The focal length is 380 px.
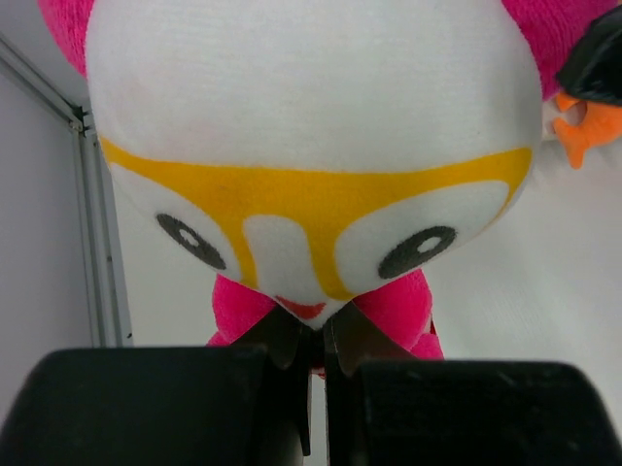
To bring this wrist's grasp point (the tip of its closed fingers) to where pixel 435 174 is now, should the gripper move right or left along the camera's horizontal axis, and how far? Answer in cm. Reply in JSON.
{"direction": "right", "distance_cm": 2.2}

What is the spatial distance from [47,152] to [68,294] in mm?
211

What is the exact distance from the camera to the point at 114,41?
6.6cm

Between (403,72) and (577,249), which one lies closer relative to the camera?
(403,72)

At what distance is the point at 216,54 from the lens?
0.06 metres

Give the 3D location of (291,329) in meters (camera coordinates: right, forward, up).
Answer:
(-0.006, 0.088, -0.022)

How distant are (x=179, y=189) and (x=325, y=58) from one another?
0.116ft

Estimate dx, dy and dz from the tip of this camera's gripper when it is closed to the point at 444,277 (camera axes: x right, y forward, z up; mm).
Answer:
(161, 327, -36)

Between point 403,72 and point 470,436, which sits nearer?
point 470,436

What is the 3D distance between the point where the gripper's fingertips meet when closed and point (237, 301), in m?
0.05

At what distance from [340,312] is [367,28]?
0.217ft

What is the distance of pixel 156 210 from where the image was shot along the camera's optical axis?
0.08 metres

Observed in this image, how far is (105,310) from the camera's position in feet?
1.70

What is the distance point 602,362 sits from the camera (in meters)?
0.43

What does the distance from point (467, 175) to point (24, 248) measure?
53.3cm

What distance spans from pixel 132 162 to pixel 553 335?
0.51 m

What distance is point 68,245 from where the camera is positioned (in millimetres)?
527

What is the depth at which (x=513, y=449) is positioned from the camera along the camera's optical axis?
0.094ft

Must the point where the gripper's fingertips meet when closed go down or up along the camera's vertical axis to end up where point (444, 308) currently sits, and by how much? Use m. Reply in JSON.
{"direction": "down", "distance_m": 0.072}

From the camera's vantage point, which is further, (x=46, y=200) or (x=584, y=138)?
(x=46, y=200)

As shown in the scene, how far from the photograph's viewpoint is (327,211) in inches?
2.78

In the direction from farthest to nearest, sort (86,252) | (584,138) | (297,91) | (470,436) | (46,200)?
1. (86,252)
2. (46,200)
3. (584,138)
4. (297,91)
5. (470,436)

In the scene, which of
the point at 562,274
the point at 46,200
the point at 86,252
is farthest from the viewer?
the point at 86,252

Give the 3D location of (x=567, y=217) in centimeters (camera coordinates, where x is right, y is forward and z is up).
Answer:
(32.8, 49.1, 2.0)

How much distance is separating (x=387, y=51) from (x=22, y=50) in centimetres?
65.7

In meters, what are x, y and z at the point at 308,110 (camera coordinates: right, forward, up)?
(-0.001, 0.063, 0.021)

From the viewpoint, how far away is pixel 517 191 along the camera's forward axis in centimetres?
8.6
